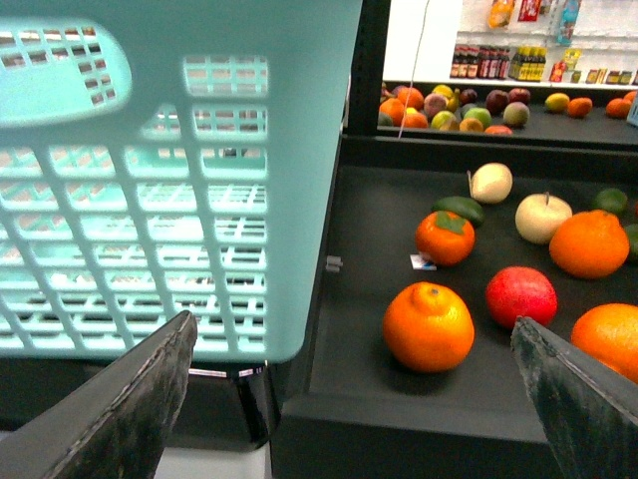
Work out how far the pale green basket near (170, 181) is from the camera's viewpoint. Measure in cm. I'd estimate 15.0 centimetres.
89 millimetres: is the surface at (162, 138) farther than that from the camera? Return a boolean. true
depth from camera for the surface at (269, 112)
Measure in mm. 133 millimetres or so.
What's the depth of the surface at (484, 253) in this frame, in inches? Estimated at 26.8 inches.
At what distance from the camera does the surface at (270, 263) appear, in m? Depth: 0.180 metres.
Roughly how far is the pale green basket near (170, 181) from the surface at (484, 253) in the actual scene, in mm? Best guess: 632 millimetres.
